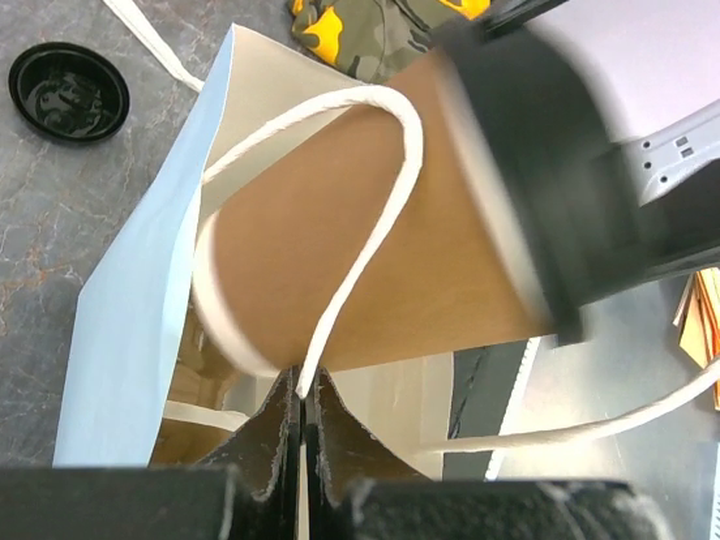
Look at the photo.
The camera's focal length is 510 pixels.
width of the black lid at (69, 91) in scene: 89 mm
range to the black lid at (69, 91): 428 mm
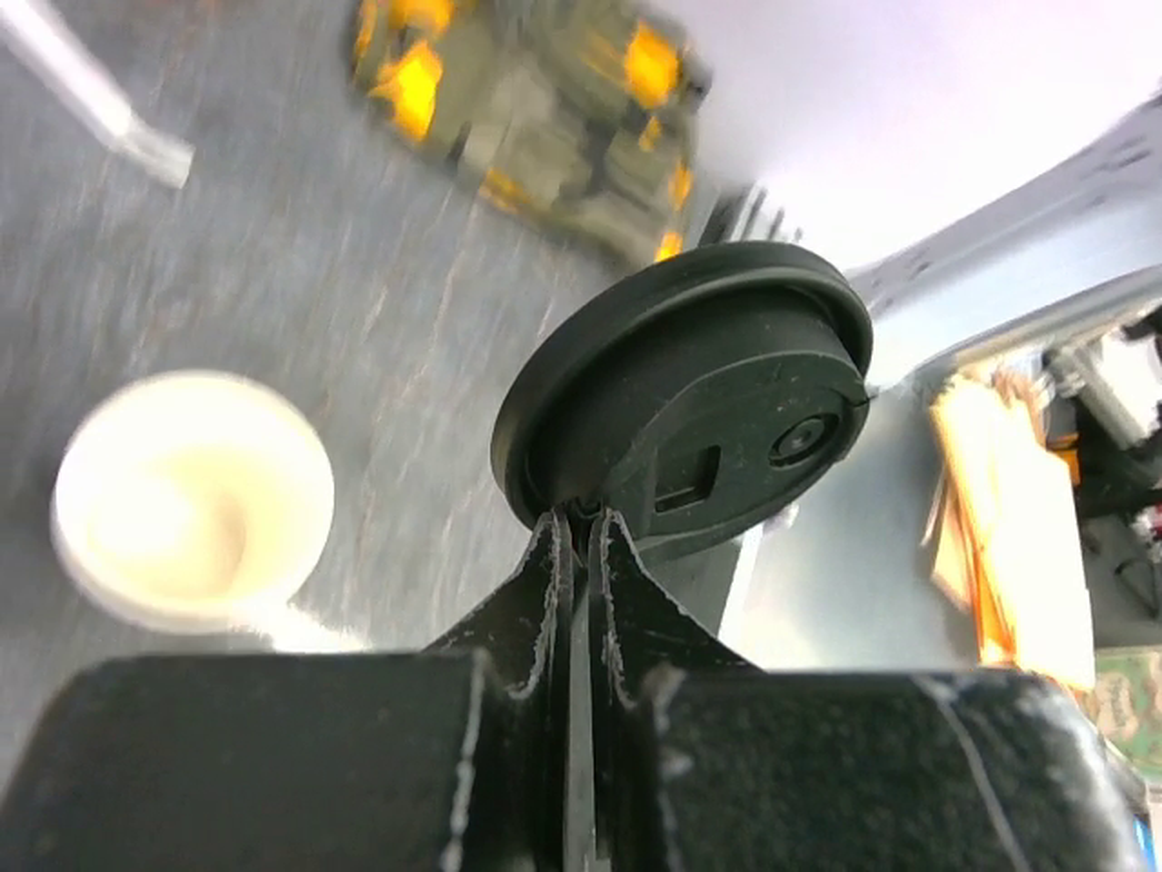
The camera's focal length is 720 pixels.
width of the black round plastic lid in scene: 83 mm
range to the black round plastic lid: 127 mm
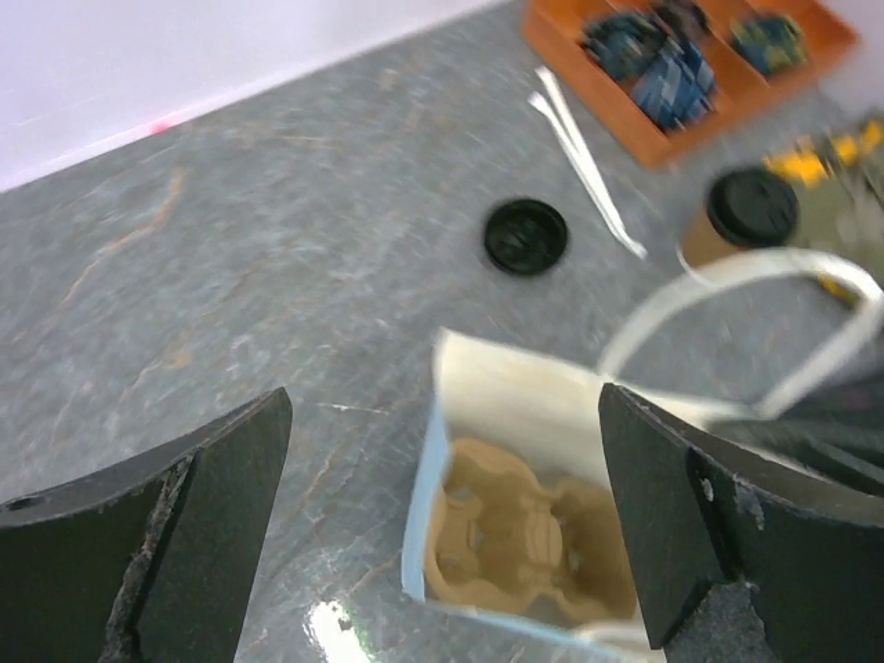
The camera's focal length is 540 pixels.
width of the lid at (526, 234) in scene: 86 mm
range to the white handle at (738, 270): 540 mm
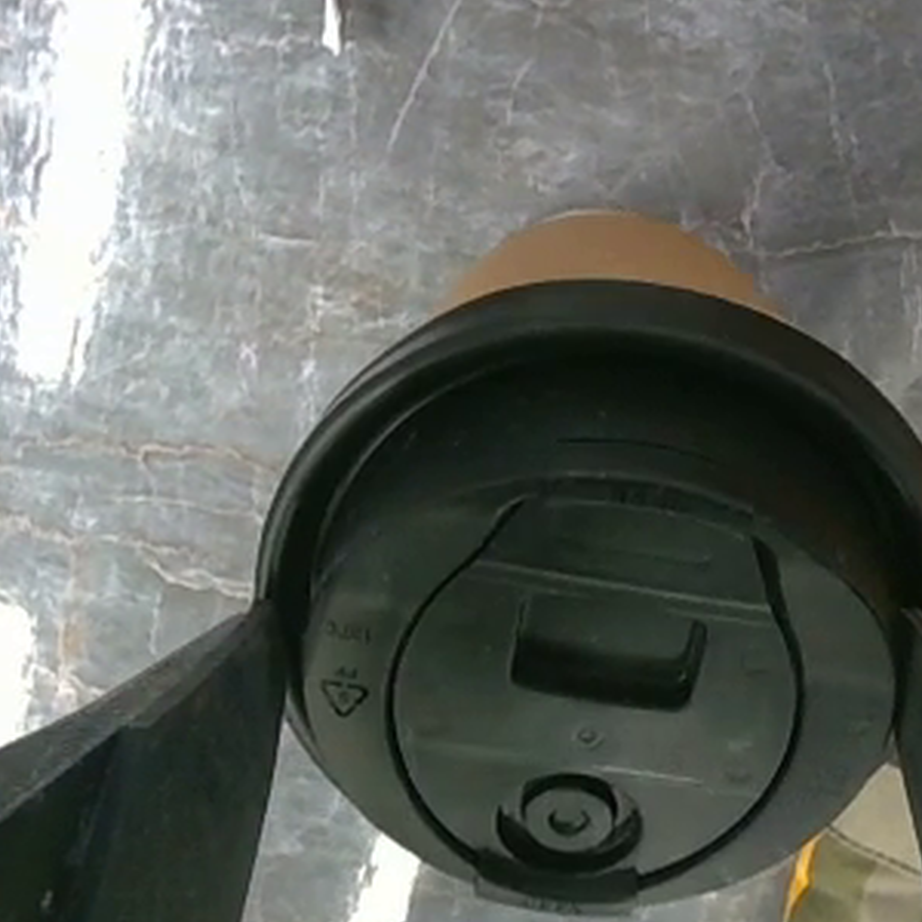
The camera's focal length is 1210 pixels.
range to the black lid: 129 mm
